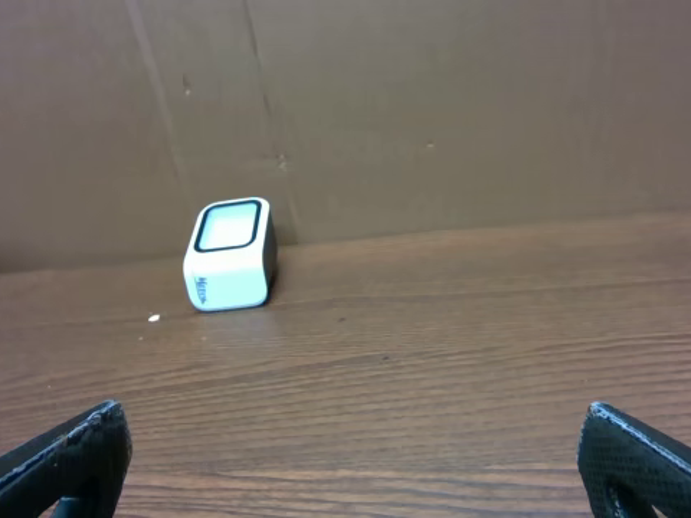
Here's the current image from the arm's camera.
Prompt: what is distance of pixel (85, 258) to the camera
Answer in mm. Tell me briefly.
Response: Somewhere near 730 millimetres.

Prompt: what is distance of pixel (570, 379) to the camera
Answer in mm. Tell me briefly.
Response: Somewhere near 348 millimetres.

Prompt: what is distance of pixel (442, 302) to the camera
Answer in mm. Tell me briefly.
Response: Somewhere near 469 millimetres.

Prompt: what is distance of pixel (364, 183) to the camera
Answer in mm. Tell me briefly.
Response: Somewhere near 617 millimetres.

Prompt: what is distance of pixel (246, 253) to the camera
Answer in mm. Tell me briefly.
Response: Somewhere near 505 millimetres.

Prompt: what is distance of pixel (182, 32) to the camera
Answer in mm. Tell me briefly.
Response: Somewhere near 564 millimetres.

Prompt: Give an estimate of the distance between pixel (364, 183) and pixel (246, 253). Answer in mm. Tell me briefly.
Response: Around 197 millimetres.

